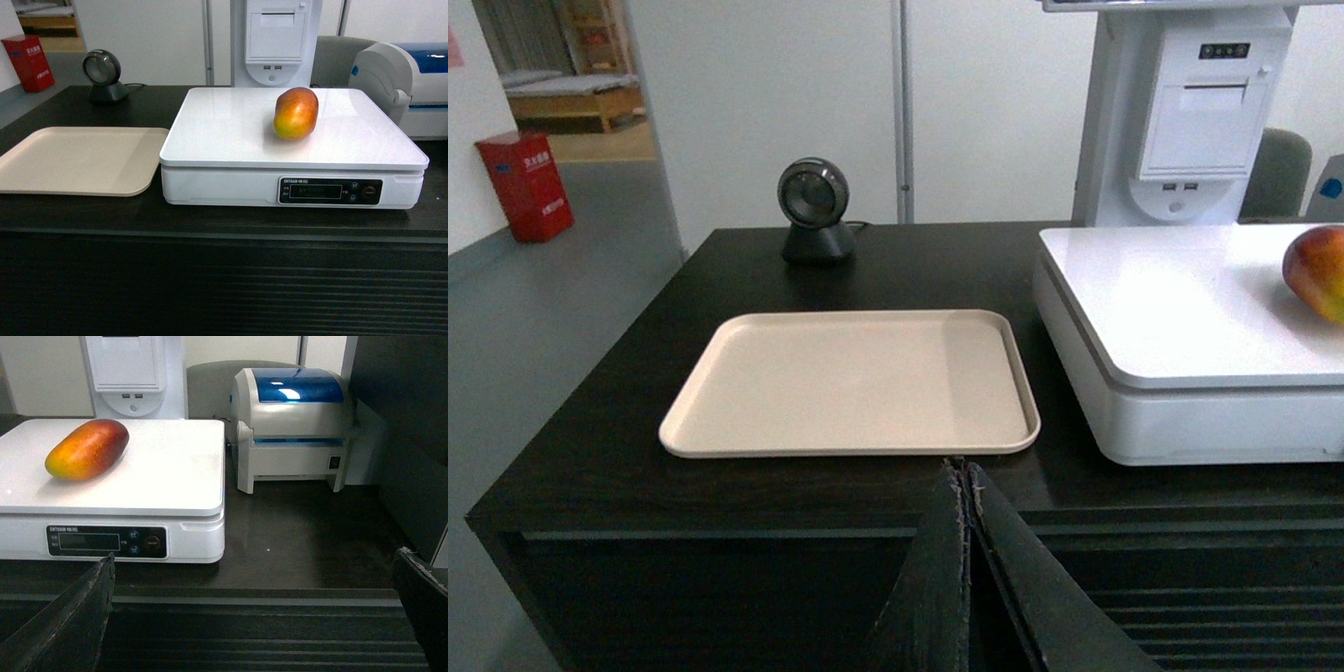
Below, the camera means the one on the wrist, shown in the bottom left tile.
The mango near (86, 449) is to the right of the end effector, true? True or false?
=> false
How far away does the mango near (86, 449) sit from the point where this was shot (millimeters)?
=> approx. 385 millimetres
